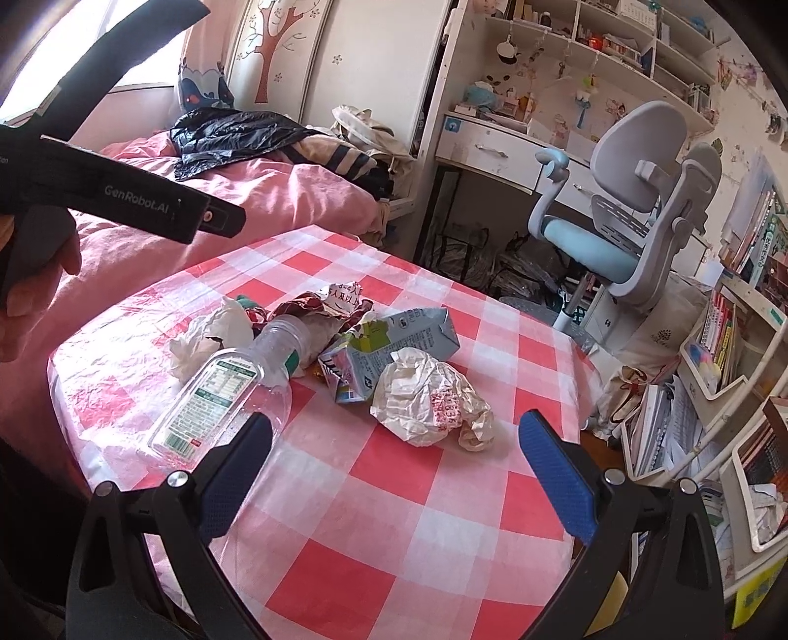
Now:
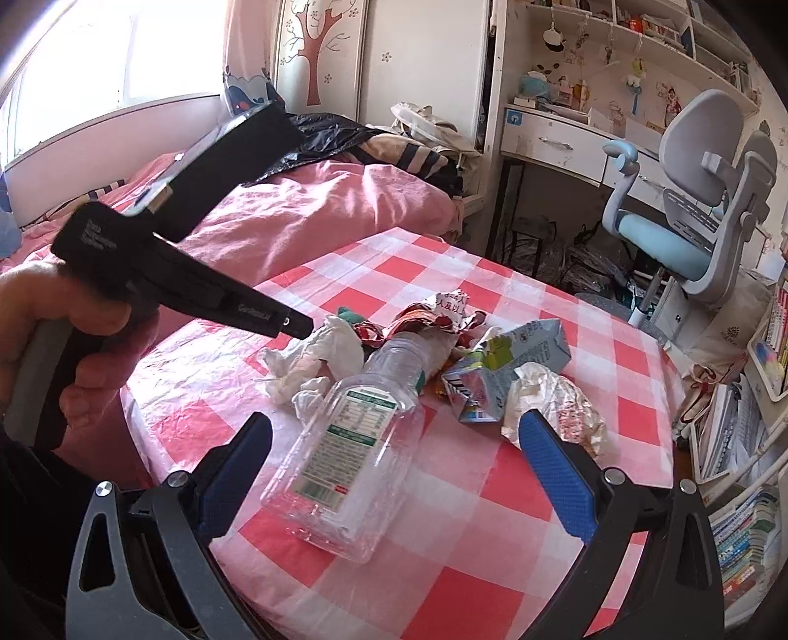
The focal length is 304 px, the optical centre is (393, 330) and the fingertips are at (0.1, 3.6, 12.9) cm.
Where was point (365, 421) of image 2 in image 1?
[227, 386]
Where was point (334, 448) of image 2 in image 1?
[197, 408]
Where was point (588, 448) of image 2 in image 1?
[472, 433]
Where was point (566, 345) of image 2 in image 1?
[454, 334]
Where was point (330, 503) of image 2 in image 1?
[185, 453]
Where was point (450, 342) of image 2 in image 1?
[334, 328]
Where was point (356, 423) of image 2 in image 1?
[219, 387]
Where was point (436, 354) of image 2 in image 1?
[316, 337]
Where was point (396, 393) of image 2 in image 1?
[258, 364]
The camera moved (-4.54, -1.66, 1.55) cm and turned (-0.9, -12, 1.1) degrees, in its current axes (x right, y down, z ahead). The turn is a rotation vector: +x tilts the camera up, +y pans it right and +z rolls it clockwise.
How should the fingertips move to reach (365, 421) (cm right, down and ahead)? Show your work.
Match in image 1: (227, 386)
Lens distortion: too large to triangulate
Depth by eye ≈ 15.3 cm
Right of the camera ≈ -1.5 cm
Down from the camera ≈ 4.7 cm
From the fingertips = (right, down, depth) - fingertips = (-1.5, 4.7, 15.3) - (0.1, 3.6, 12.9) = (-1.6, 1.1, 2.4) cm
If I closed now, would that point be between the fingertips? no
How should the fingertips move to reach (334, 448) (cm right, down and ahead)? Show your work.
Match in image 1: (197, 408)
Lens distortion: too large to triangulate
Depth by eye ≈ 13.9 cm
Right of the camera ≈ -2.9 cm
Down from the camera ≈ 5.8 cm
From the fingertips = (right, down, depth) - fingertips = (-2.9, 5.8, 13.9) - (0.1, 3.6, 12.9) = (-3.0, 2.2, 1.0) cm
If I closed now, would that point be between the fingertips? no
